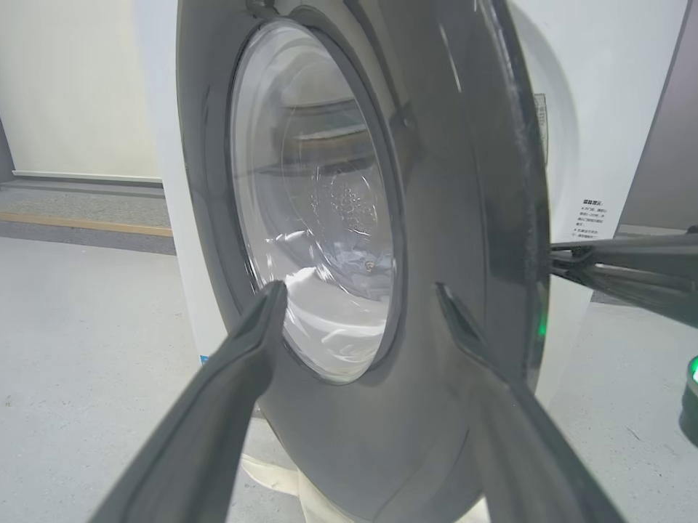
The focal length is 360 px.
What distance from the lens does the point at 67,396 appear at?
765mm

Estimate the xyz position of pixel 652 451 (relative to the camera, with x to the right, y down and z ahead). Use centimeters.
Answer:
(58.2, 36.7, 63.4)

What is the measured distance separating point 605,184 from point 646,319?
0.94m

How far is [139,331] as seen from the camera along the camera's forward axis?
97.5cm

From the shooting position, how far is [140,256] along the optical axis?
54.45 inches

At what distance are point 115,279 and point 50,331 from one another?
292mm

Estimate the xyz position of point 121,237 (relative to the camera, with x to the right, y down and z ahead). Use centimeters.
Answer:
(-93.1, -10.0, 149.3)

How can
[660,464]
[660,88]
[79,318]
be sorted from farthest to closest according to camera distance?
[79,318], [660,464], [660,88]

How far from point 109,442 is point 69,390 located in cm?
20.7

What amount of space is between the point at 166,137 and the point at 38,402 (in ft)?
2.20

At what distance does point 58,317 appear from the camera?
103.6 cm

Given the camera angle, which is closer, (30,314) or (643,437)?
(643,437)

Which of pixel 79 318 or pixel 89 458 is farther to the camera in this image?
pixel 79 318

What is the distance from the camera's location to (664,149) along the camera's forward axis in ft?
3.80

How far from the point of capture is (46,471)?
0.61 metres

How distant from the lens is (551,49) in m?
0.34

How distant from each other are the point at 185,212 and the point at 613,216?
1.808ft

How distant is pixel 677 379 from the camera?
2.638 ft

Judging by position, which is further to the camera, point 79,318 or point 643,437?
point 79,318

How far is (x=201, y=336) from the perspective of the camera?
2.049 feet

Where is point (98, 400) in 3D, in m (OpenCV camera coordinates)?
(-0.518, 0.289, 0.756)

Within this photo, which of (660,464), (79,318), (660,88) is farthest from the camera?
(79,318)

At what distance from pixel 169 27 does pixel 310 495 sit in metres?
0.53
